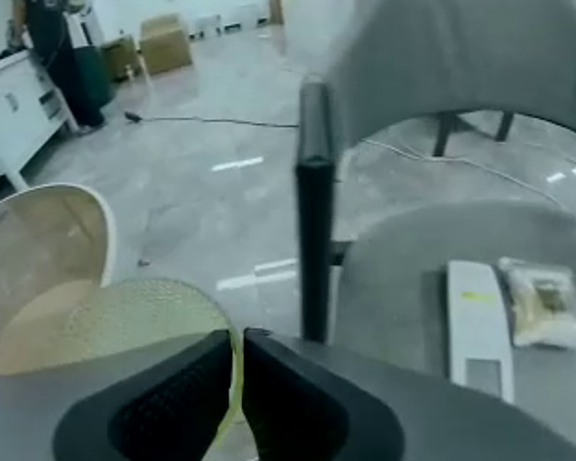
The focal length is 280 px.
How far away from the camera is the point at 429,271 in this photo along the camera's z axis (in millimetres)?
294

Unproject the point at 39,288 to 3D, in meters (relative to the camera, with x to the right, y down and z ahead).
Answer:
(-0.635, 0.172, 0.559)

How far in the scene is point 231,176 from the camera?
47.34 inches

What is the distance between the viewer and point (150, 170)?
1.30m

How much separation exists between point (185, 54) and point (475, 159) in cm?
327.9

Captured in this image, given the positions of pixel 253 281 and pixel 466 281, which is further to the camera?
pixel 253 281

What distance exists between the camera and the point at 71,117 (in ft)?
5.86

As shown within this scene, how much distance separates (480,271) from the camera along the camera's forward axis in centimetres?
26.1

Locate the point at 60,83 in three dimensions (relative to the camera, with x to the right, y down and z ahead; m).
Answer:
(-1.747, -1.125, 1.549)

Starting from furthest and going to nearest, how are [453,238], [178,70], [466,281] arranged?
1. [178,70]
2. [453,238]
3. [466,281]

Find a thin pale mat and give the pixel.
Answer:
[120,312]

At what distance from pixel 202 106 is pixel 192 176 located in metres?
0.92

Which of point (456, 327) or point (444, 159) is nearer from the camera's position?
point (456, 327)

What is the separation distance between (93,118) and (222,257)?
192.2 centimetres

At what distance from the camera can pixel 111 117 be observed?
79.14 inches

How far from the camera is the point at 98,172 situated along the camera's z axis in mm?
1356

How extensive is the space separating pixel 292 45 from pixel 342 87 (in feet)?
11.21

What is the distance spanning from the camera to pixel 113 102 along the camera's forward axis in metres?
2.32
